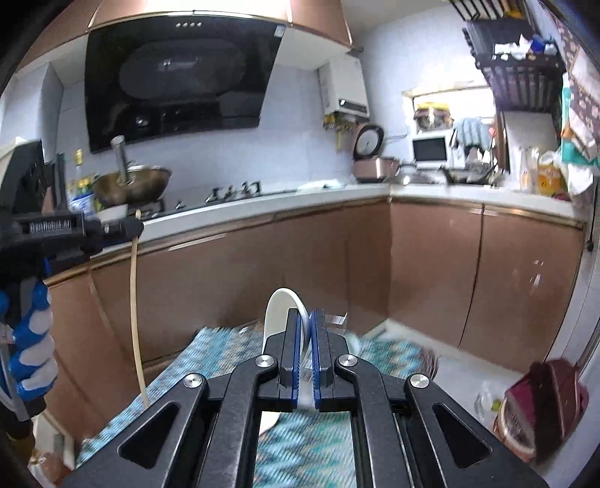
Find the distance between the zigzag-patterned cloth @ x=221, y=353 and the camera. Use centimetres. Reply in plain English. About 51.2 cm from the camera.
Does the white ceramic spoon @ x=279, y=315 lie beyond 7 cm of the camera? yes
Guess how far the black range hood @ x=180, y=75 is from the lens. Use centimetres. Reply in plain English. I'd estimate 60.2 cm.
